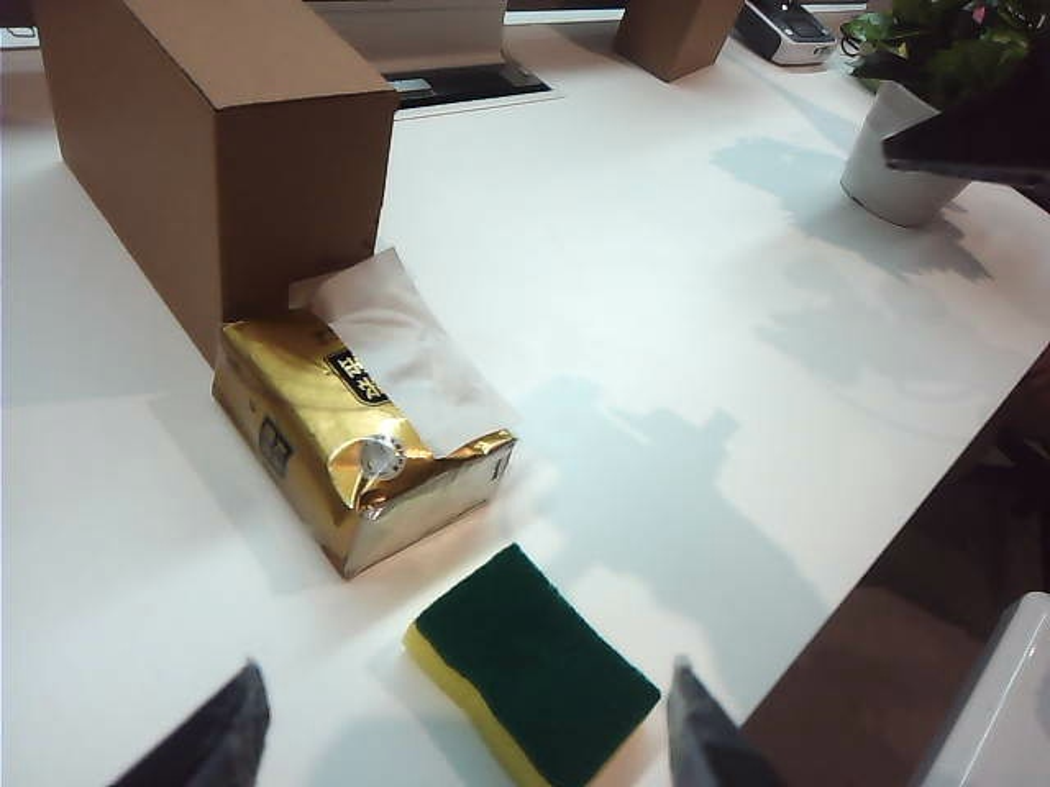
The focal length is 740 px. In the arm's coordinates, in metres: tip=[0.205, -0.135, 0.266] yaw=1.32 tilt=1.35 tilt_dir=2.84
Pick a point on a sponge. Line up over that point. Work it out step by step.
Sponge: pixel (534, 666)
Spot straight below the gripper: below the picture
Gap right in the picture ≈ 0.059 m
Gap up in the picture ≈ 0.125 m
Picture right, in the arm's axes = (cos(yaw), sin(yaw)) = (cos(1.32), sin(1.32)) = (0.248, 0.969)
Picture up, in the arm's axes = (-sin(yaw), cos(yaw)) = (-0.969, 0.248)
Move = gap right · picture right + gap up · picture up = 0.059 · (0.248, 0.969) + 0.125 · (-0.969, 0.248) = (-0.106, 0.088) m
Target = tip + move = (0.205, -0.135) + (-0.106, 0.088) = (0.099, -0.047) m
Length of the move = √((-0.106)² + 0.088²) = 0.138 m
Lined up before moving (within 0.02 m)? 0.138 ≥ 0.02, so no
